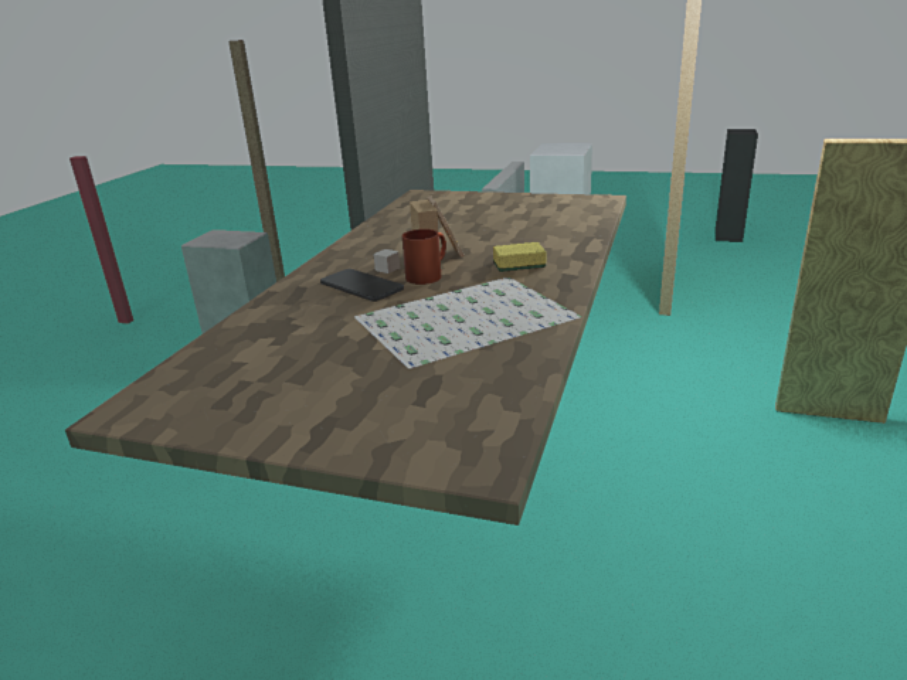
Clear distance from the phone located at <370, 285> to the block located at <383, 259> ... 31 millimetres
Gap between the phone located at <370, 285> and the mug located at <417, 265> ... 23 millimetres
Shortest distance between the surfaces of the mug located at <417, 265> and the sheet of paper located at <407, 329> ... 57 millimetres
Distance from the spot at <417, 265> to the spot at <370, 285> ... 90 millimetres
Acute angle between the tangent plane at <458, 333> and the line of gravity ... 90 deg
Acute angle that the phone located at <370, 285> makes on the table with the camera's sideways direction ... 42 deg
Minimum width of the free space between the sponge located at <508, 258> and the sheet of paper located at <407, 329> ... 30 millimetres
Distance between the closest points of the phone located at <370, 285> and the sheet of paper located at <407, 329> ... 36 millimetres
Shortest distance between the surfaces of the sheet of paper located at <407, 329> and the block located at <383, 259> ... 149 millimetres
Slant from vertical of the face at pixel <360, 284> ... 90 deg
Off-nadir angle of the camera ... 64 deg
